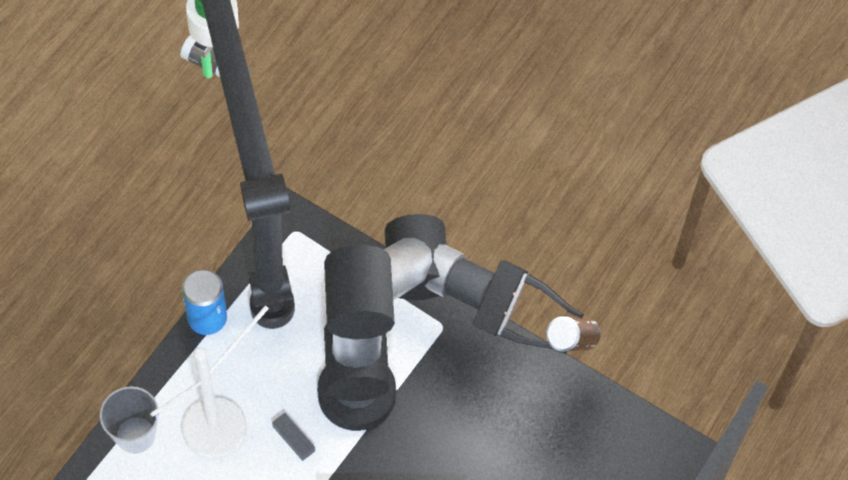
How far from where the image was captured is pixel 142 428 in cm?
300.7

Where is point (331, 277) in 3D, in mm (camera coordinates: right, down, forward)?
(-135, 55, 2817)

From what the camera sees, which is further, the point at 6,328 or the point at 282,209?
the point at 6,328

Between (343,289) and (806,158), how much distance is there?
1408mm

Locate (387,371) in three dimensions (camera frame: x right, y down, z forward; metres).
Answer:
(-0.057, 0.206, 3.030)

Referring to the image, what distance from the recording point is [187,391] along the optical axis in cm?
293.7

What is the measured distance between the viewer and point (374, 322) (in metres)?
2.808

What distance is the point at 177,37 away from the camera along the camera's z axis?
450.2cm

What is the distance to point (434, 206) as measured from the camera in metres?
4.316

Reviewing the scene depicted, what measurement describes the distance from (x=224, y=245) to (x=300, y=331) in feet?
3.471

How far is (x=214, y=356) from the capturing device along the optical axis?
3.211 meters

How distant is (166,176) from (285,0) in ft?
1.770

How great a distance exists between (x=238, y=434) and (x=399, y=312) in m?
0.346

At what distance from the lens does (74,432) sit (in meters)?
4.049

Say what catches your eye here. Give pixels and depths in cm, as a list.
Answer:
- block [293,436]: 312.8 cm

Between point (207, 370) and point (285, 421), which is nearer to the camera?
point (207, 370)

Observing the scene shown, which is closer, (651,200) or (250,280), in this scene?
(250,280)

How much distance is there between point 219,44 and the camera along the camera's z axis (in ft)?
9.657
